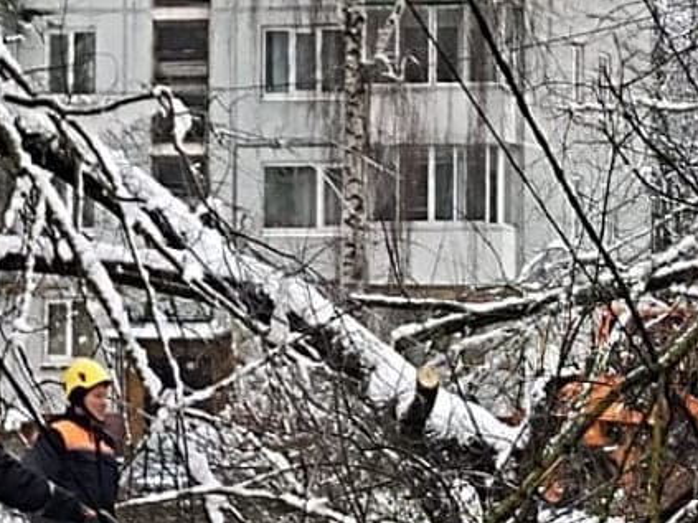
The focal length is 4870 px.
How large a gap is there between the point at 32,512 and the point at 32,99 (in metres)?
3.02

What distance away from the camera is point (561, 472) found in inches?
375

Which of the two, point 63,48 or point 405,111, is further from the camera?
point 405,111

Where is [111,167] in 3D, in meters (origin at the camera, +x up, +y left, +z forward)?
(0.24, 0.62, 12.70)

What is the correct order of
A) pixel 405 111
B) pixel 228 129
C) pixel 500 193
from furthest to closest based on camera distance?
pixel 405 111 > pixel 500 193 > pixel 228 129

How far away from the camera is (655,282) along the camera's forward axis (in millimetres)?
14601

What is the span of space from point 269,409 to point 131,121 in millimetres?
1260

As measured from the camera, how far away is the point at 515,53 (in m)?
13.5

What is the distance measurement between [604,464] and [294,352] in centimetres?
429

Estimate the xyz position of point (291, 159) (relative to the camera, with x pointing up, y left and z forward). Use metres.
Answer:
(0.41, 0.23, 19.40)

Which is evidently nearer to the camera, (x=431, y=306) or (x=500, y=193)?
(x=431, y=306)

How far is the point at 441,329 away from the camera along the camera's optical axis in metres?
15.5

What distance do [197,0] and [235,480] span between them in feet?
164

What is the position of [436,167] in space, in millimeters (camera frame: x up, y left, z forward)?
(736, -684, 38064)

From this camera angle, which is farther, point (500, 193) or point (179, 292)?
point (500, 193)

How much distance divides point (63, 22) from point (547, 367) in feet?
5.72

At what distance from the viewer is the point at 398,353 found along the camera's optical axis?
14652 mm

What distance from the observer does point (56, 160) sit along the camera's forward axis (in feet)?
41.3

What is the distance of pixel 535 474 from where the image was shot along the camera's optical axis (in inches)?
304

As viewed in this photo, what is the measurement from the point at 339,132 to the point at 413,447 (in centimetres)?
3167

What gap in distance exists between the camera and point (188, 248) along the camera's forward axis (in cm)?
1336

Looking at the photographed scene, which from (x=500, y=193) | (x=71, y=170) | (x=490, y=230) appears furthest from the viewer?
(x=500, y=193)

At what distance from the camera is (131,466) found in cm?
1437
